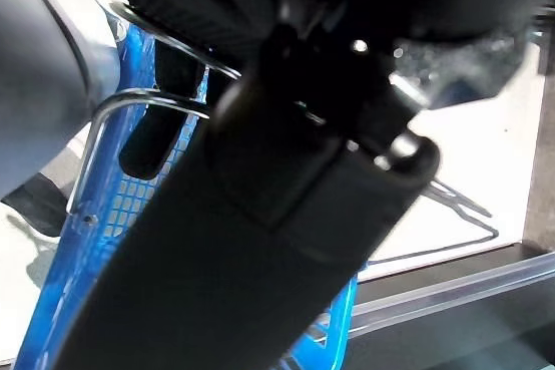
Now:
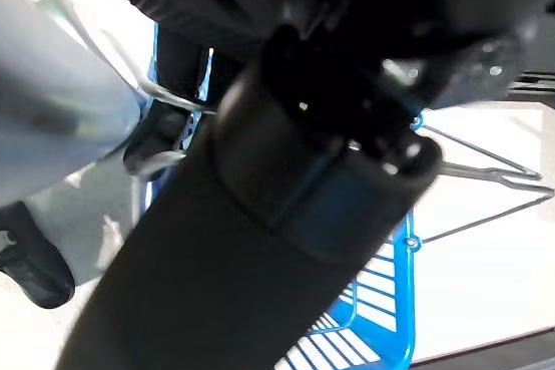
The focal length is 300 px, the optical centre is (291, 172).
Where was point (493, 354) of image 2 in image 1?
[457, 264]
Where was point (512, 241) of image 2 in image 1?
[478, 165]
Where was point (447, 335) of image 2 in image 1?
[416, 249]
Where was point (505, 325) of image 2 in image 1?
[469, 240]
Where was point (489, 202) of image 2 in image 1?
[458, 129]
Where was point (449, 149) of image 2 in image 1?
hidden
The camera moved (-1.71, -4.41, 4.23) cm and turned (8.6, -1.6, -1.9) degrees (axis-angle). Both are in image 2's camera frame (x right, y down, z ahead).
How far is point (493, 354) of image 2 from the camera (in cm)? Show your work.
In image 1: (457, 264)
Lens distortion: small
Without the rotation = (457, 264) rotated by (-8.6, 1.6, 1.9) degrees = (475, 324)
Disparity in y = 324 - 354 = -30 px
Pixels from centre = 324 - 172 = 152 px
Depth = (focal length * move down - pixels from centre * move ahead) / disparity = (300 * (-4.41) - 152 * 4.23) / (-30) = (-1323 - 642.96) / (-30) = -1965.96 / (-30) = 65.5 cm
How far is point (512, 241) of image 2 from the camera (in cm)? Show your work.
In image 1: (478, 165)
Lens distortion: small
Without the rotation = (478, 165) rotated by (-8.6, 1.6, 1.9) degrees = (491, 217)
Disparity in y = 217 - 241 = -24 px
Pixels from centre = 217 - 172 = 45 px
Depth = (focal length * move down - pixels from centre * move ahead) / disparity = (300 * (-4.41) - 45 * 4.23) / (-24) = (-1323 - 190.35) / (-24) = -1513.35 / (-24) = 63.1 cm
